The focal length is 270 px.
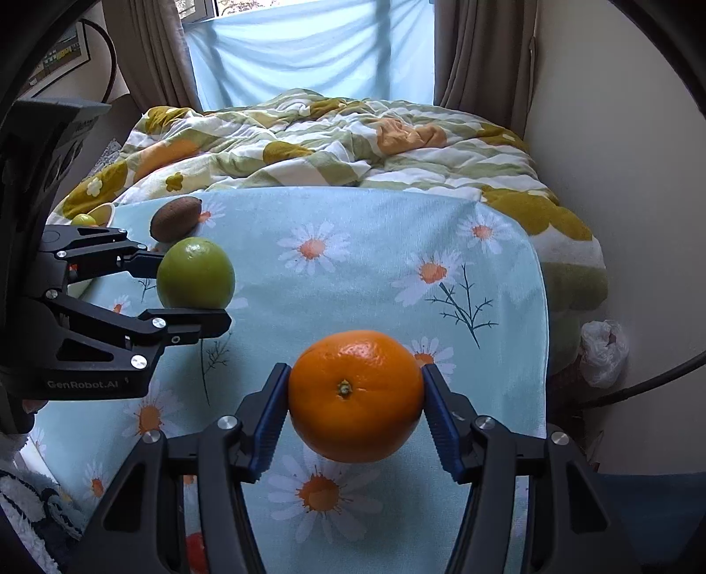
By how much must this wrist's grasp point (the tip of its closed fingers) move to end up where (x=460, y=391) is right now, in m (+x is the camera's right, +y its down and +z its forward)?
(0.066, 0.020, 0.024)

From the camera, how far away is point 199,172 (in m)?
0.628

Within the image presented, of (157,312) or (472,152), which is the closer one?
(157,312)

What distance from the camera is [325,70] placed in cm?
100.8

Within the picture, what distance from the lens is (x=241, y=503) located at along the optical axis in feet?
0.166

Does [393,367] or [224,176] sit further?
[224,176]

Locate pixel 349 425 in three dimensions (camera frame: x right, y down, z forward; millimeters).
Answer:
(-1, 44, 89)

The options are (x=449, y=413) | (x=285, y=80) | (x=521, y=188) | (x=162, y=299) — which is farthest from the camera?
(x=285, y=80)

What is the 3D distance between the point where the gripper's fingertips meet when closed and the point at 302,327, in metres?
0.069

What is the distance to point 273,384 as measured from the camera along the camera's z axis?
100mm

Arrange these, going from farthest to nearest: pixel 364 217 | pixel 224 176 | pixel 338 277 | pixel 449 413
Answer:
pixel 224 176, pixel 364 217, pixel 338 277, pixel 449 413

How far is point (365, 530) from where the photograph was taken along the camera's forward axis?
0.111m

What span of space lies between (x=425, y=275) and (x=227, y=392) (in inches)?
6.58

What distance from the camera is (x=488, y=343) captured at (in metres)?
0.169

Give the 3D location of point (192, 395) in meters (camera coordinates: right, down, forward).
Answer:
(-0.113, 0.066, 0.159)

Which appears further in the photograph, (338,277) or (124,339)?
(338,277)

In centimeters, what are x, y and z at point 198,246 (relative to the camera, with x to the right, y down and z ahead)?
(-9.1, -3.2, 13.8)

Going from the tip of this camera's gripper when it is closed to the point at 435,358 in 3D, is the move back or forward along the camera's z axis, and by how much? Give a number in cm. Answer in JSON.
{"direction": "forward", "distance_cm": 3.8}

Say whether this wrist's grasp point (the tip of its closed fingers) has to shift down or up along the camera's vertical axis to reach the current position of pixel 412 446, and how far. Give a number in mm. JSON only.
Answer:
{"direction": "down", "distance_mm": 47}

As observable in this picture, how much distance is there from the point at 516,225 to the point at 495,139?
756 mm

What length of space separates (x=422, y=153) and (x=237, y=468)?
0.786 metres

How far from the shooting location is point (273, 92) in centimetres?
111.7

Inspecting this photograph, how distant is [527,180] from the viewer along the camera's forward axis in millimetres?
502

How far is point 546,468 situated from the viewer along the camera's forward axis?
52mm

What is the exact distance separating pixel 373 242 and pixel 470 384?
13.6 centimetres

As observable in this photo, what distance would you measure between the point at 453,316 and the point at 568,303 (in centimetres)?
31.0
